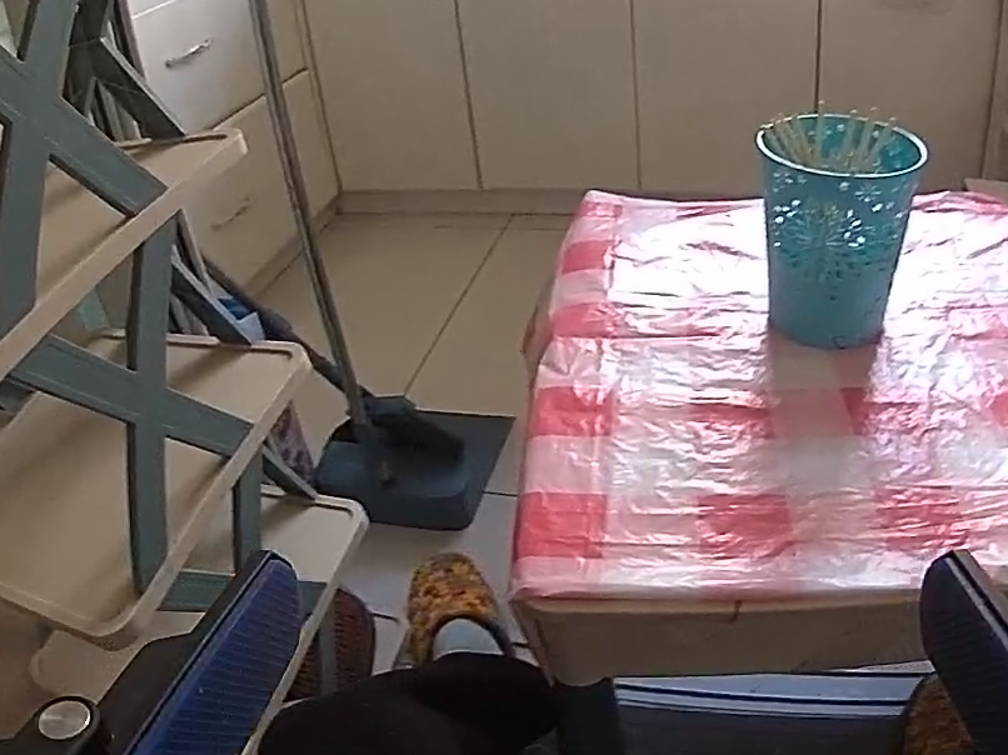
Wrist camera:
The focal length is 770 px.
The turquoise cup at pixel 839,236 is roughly 10.9 centimeters across.
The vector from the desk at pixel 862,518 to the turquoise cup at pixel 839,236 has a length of 20.6 centimeters.
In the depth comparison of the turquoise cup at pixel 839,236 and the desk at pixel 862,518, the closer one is the desk.
